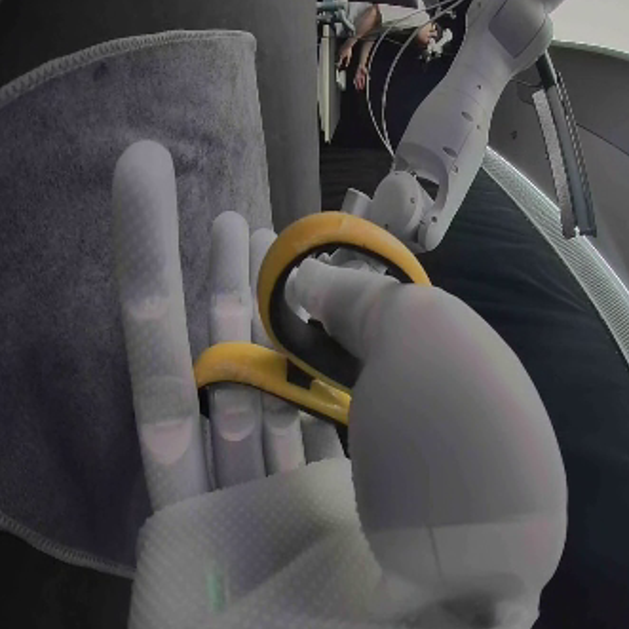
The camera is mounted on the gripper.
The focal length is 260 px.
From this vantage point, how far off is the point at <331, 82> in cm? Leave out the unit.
136
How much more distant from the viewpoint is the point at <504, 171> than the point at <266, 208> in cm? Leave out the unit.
136
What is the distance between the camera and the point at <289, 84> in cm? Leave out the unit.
35
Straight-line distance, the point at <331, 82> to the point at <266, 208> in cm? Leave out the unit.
151
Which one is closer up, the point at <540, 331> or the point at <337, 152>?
point at <540, 331>
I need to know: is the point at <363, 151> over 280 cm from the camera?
no
